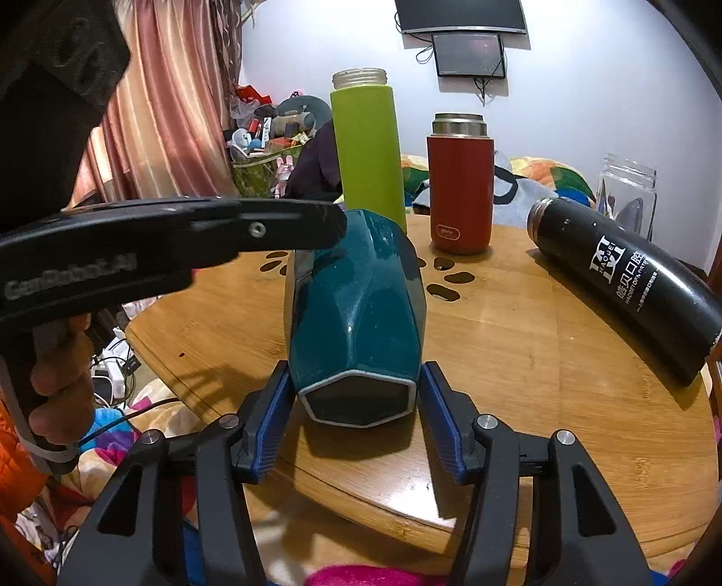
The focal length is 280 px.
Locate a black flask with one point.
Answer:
(627, 289)

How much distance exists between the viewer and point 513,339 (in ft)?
0.487

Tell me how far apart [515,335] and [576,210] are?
128 mm

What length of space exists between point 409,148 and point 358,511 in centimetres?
190.5

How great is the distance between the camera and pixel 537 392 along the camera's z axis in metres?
0.115

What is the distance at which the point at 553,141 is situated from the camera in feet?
3.666

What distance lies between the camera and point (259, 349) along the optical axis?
17.2 cm

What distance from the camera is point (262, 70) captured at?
5.176 ft

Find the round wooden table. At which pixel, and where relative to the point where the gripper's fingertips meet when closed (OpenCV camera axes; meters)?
[519, 361], offset (0.091, -0.002, 0.005)

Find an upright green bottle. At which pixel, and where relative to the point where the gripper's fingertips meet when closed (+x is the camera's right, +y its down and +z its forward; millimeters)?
(368, 149), offset (12, -176, 104)

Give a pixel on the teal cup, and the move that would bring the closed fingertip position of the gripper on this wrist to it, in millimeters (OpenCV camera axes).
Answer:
(357,316), offset (0, -31, -38)

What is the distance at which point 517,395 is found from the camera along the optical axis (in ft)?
0.384

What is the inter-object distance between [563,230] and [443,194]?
4.33 inches

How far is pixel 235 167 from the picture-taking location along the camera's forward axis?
1.732 meters

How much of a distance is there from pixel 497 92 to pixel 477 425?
70.57 inches

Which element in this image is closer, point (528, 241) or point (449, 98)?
point (528, 241)

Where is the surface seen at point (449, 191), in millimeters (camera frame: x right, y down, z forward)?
(81, -92, 215)

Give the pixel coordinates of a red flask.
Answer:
[460,185]

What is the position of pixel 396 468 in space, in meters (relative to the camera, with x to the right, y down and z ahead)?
(0.017, 0.070, 0.100)

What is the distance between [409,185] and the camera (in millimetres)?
762

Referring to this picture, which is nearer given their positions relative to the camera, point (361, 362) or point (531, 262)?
point (361, 362)
